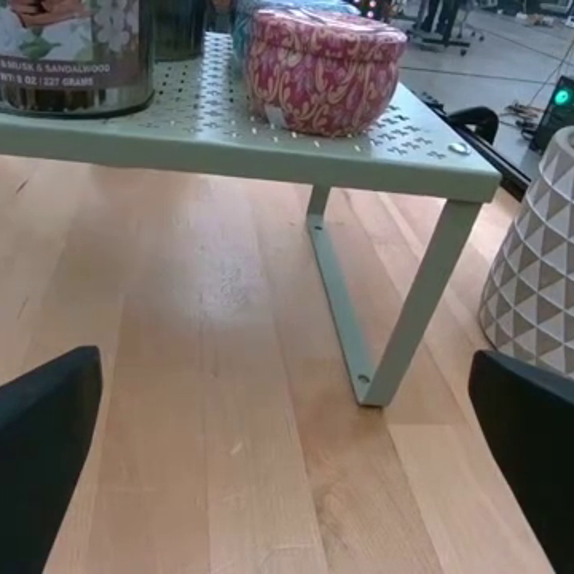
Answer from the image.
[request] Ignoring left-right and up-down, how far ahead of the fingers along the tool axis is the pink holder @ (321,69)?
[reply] In the gripper's forward direction, the gap from the tips to the pink holder measures 10.7 cm.
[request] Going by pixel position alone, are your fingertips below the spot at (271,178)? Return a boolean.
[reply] True.
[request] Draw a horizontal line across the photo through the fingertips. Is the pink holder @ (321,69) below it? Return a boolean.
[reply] False.
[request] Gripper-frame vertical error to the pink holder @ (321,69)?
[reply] The gripper's vertical error to the pink holder @ (321,69), expressed in its own frame, is 6.4 cm up.
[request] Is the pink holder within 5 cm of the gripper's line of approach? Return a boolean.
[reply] false
